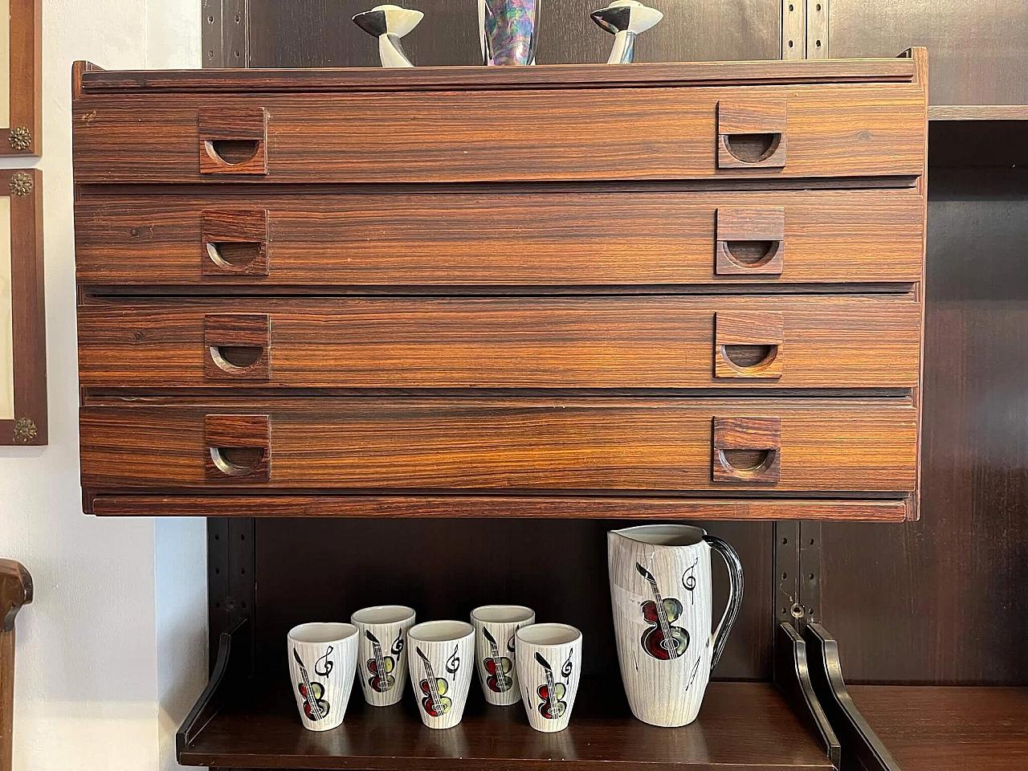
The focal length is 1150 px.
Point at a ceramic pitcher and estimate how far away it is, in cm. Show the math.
Location: (668, 617)
Edge pixels: (668, 524), (668, 724)
Size in the image = 724 − 524 = 200 px
True size ≈ 22.8 cm
Distance = focal length × true size / size in the image = 1150 × 22.8 / 200 = 131.1 cm
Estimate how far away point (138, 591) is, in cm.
136.9
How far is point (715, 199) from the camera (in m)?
1.145
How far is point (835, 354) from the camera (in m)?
1.140
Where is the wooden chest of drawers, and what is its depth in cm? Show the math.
Location: (499, 290)
Edge pixels: (80, 296), (919, 283)
Size in the image = √((919 − 80)² + (296 − 283)²) = 839 px
True size ≈ 83.8 cm
Distance = focal length × true size / size in the image = 1150 × 83.8 / 839 = 114.9 cm
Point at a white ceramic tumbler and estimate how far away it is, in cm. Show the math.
Location: (549, 674)
Edge pixels: (548, 624), (550, 732)
Size in the image = √((550 − 548)² + (732 − 624)²) = 108 px
True size ≈ 12.4 cm
Distance = focal length × true size / size in the image = 1150 × 12.4 / 108 = 132.0 cm
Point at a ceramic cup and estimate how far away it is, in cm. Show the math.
Location: (322, 671)
Edge pixels: (321, 730), (323, 624)
Size in the image = √((323 − 321)² + (730 − 624)²) = 106 px
True size ≈ 12.3 cm
Distance = focal length × true size / size in the image = 1150 × 12.3 / 106 = 133.4 cm
